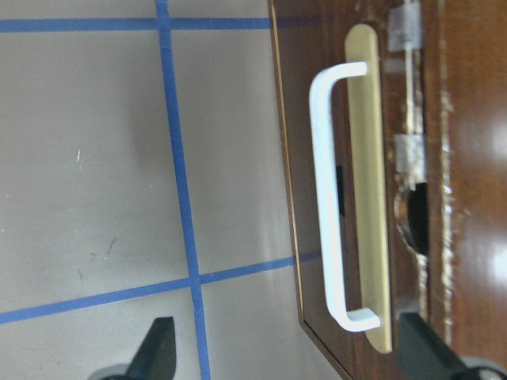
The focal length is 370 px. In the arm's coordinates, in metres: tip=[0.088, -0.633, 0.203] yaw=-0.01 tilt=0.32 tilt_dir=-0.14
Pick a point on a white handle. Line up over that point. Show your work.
White handle: at (361, 320)
Where the gripper would land: (203, 220)
Offset right in the picture ≈ 0.071 m
Offset up in the picture ≈ -0.036 m
Picture right, in the arm's axes = (cos(yaw), sin(yaw)) = (cos(-0.01), sin(-0.01)) = (1.000, -0.010)
Picture up, in the arm's axes = (-sin(yaw), cos(yaw)) = (0.010, 1.000)
Move = offset right × picture right + offset up × picture up = 0.071 × (1.000, -0.010) + (-0.036) × (0.010, 1.000) = (0.071, -0.037) m
New position = tip + move = (0.088, -0.633) + (0.071, -0.037) = (0.159, -0.670) m
Length of the move = √(0.071² + (-0.037)²) = 0.080 m
Already lined up (within 0.02 m)? 0.080 ≥ 0.02, so no
